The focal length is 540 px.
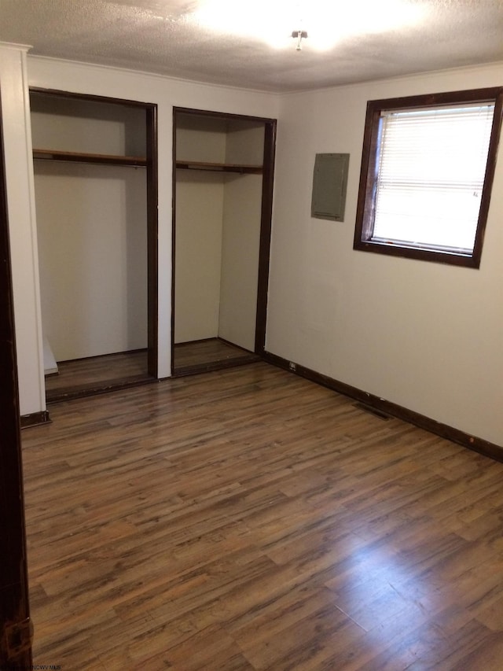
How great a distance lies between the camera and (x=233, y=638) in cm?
213

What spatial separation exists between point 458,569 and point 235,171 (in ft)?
13.2

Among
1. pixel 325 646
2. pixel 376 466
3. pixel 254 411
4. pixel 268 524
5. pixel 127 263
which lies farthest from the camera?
pixel 127 263

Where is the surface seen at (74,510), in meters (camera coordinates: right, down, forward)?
(-0.95, 0.93, 2.91)

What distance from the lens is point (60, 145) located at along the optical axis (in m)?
4.66

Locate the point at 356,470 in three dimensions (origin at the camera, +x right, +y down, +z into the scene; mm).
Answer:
(667, 859, 3447)

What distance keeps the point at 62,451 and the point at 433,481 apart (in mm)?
2361

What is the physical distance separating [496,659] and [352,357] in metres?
2.72

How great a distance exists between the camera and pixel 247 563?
2.55 metres

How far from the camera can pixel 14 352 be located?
0.90 metres

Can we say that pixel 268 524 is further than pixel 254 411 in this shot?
No

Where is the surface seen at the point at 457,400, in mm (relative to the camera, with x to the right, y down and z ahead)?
(1460, 462, 3840)

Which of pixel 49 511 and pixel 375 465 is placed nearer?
pixel 49 511

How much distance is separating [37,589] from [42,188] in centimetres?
346

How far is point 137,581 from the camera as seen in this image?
7.88 ft

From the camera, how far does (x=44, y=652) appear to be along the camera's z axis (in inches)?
79.5

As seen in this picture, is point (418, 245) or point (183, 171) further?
point (183, 171)

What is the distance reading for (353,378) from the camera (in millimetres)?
4602

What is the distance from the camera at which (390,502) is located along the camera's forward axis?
3111mm

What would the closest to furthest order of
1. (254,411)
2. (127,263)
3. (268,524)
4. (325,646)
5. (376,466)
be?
(325,646)
(268,524)
(376,466)
(254,411)
(127,263)

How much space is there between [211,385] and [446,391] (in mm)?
1973

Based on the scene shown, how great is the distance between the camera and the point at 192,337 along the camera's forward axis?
596 centimetres

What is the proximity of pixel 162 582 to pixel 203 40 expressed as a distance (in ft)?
9.30
